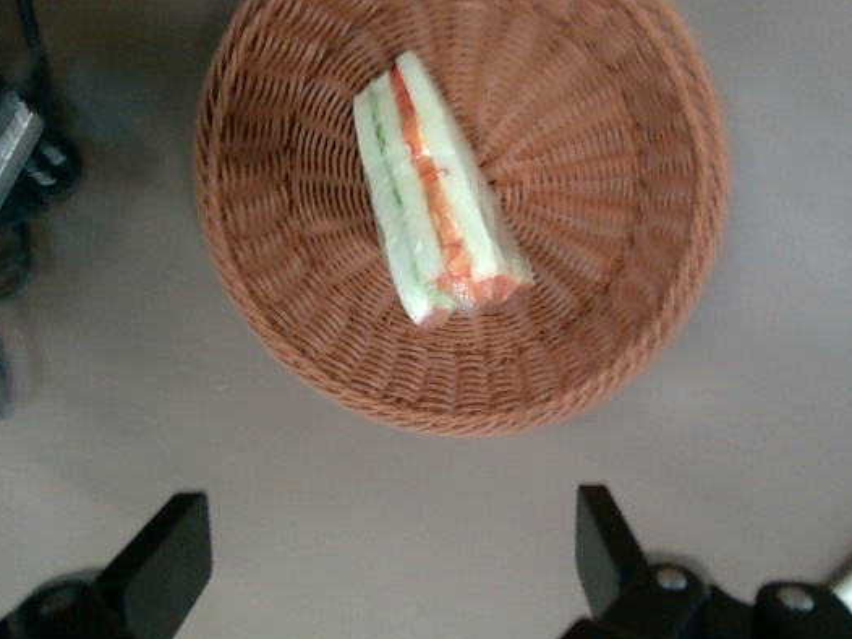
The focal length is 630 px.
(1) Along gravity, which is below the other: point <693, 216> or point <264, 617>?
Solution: point <264, 617>
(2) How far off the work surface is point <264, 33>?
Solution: 4.4 cm
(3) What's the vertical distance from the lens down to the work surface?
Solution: 39.3 cm
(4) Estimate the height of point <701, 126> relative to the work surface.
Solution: 5.1 cm
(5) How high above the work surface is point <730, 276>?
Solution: 0.0 cm
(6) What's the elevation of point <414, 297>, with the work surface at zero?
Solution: 12.6 cm
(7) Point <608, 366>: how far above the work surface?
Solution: 5.3 cm
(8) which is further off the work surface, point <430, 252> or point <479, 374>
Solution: point <430, 252>
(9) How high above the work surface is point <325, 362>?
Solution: 4.2 cm
